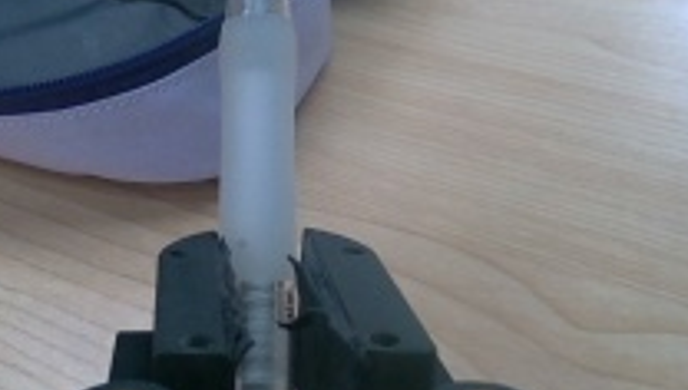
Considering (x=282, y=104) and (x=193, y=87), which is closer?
(x=282, y=104)

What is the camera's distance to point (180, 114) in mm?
182

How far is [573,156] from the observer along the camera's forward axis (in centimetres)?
21.5

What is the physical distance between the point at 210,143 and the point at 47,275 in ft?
0.193

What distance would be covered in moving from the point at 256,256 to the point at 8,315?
4.66 inches

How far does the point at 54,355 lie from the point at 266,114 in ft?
0.360

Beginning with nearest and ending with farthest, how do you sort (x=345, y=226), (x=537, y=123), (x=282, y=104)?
(x=282, y=104)
(x=345, y=226)
(x=537, y=123)

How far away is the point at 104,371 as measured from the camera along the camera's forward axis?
16.7cm

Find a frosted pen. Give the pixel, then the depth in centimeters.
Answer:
(256, 120), 9.7 centimeters

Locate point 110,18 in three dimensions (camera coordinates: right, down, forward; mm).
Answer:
(-88, -67, 264)

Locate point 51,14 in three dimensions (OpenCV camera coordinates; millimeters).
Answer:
(-113, -71, 269)

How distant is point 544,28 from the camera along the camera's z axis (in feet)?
0.843

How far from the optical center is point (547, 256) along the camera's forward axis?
19.1 cm

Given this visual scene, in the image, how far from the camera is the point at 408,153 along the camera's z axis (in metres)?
0.218

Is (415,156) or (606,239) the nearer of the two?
(606,239)

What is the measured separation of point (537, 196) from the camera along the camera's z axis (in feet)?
0.672

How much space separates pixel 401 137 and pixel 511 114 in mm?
33

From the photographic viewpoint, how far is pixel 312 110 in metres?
0.234
